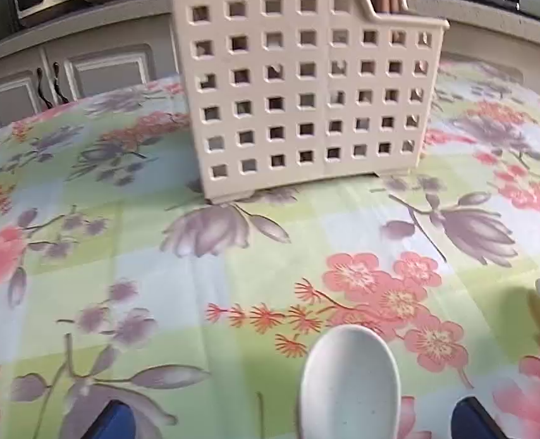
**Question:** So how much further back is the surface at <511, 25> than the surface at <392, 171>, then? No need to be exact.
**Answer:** ~0.28 metres

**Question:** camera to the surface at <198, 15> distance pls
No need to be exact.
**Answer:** ~0.17 metres

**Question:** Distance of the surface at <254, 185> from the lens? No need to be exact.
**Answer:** ~0.23 metres

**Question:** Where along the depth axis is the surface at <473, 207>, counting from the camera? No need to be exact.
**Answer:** ~0.23 metres

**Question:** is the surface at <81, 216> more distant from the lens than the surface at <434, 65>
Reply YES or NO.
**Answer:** YES

